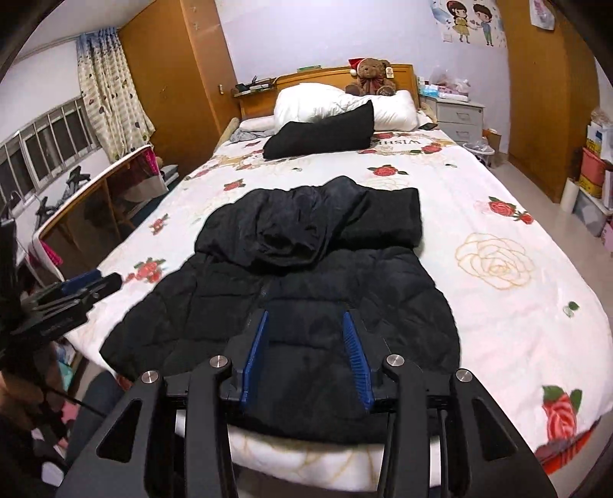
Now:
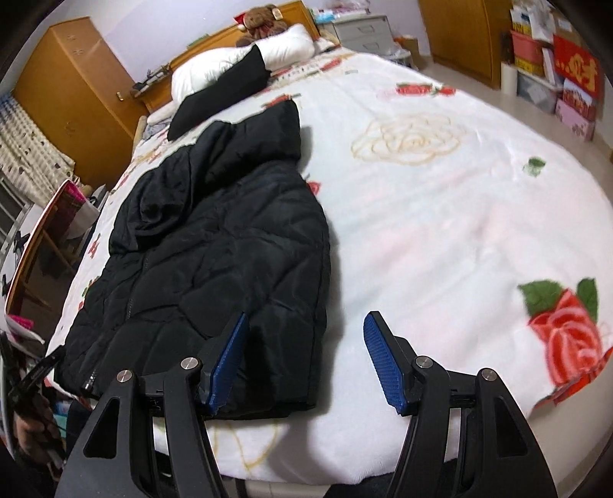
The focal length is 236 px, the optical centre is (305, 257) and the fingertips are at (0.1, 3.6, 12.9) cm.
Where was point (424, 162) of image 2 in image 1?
[505, 289]
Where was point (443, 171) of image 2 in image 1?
[517, 301]
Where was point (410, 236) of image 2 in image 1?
[496, 347]
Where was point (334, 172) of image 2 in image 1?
[445, 275]
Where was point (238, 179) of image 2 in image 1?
[367, 248]
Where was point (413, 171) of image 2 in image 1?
[498, 295]
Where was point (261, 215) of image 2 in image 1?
[410, 302]
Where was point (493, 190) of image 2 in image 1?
[544, 324]
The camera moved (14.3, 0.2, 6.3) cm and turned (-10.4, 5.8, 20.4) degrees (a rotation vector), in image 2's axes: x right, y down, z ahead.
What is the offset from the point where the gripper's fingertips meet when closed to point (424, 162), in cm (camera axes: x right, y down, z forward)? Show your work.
In image 1: (505, 289)
Lens distortion: too large to triangulate
Depth by eye ≈ 23.6 cm
Right of the camera ≈ 14.0 cm
Down from the camera ≈ -11.2 cm
Offset = (right, down, depth) - fingertips = (14.0, -11.2, 23.6) - (0.1, 3.6, 12.9) = (13.9, -14.8, 10.7) cm
Would closing now pinch that exact spot? no
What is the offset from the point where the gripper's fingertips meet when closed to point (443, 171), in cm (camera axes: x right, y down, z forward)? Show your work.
In image 1: (517, 301)
Lens distortion: too large to triangulate
Depth by eye ≈ 21.0 cm
Right of the camera ≈ 14.9 cm
Down from the camera ≈ -9.2 cm
Offset = (right, down, depth) - fingertips = (14.9, -9.2, 21.0) - (0.1, 3.6, 12.9) = (14.8, -12.8, 8.1) cm
Would closing now pinch that exact spot? no
